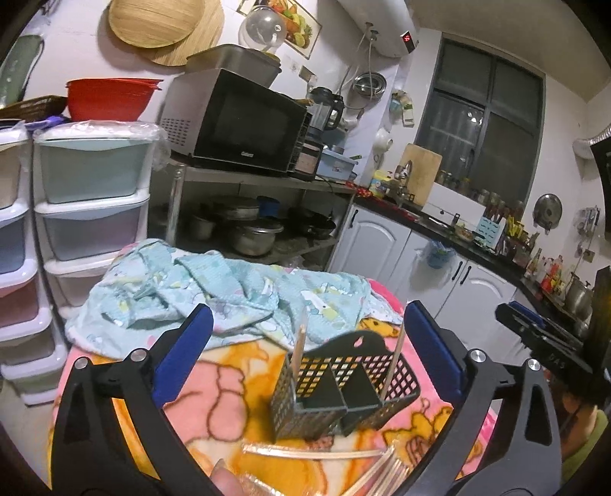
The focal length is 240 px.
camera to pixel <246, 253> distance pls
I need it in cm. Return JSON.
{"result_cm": 94.5}
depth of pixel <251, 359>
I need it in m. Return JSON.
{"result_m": 0.350}
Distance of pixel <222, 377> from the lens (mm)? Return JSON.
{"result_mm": 297}
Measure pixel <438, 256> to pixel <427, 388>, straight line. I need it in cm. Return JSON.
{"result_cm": 95.0}
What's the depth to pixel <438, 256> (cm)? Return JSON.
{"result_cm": 115.7}
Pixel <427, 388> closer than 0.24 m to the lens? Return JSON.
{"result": false}
